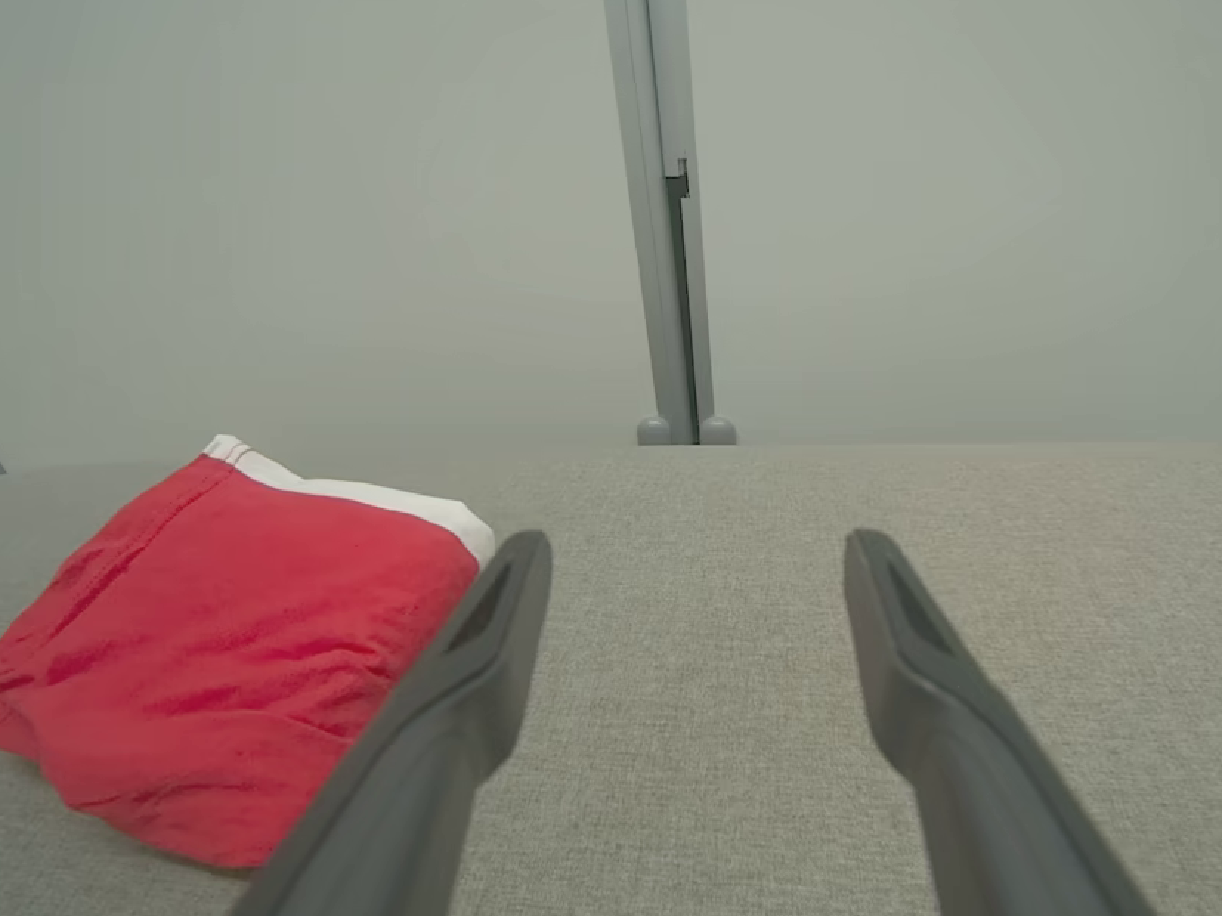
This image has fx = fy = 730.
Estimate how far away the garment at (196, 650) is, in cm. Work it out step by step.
Physical size ≈ 15.1 cm
Edge pixels: (79, 809), (323, 482)
Size in the image = √((323 - 79)² + (809 - 482)²) = 408 px
Depth = focal length · physical size / size in the image = 730 · 15.1 / 408 = 27.0 cm
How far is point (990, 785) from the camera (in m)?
0.068
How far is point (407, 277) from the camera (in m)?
0.765
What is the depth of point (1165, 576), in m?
0.311
